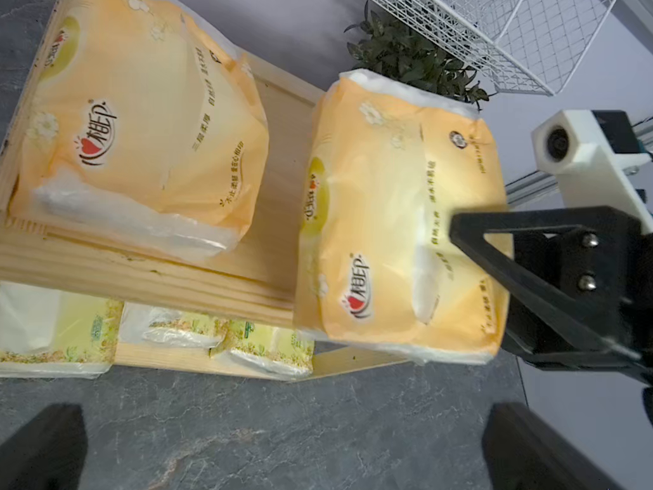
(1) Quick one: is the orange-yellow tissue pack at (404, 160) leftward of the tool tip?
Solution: nope
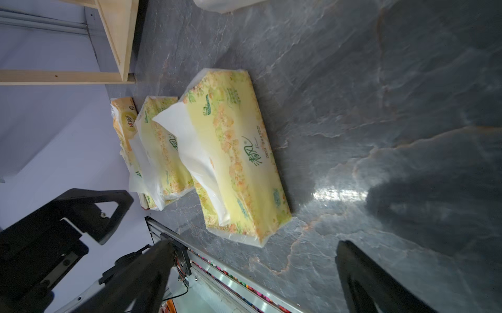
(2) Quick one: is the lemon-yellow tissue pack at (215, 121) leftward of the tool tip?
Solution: yep
